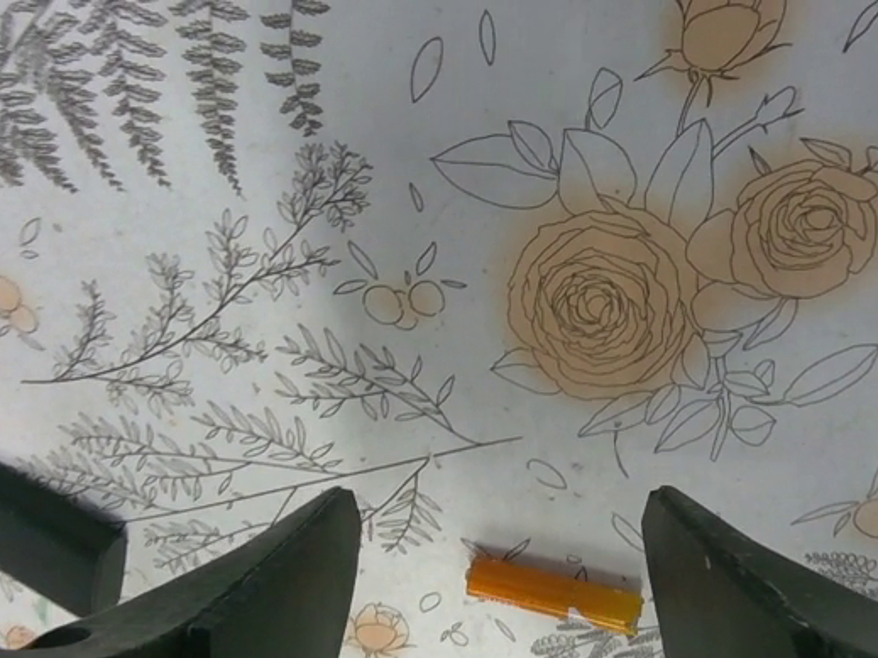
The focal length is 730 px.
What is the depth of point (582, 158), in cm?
14.1
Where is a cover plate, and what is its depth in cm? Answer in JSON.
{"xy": [17, 523], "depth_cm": 21.6}
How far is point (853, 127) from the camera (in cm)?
12.8
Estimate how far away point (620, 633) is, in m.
0.191
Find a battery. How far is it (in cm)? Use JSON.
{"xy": [554, 592], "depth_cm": 18.5}
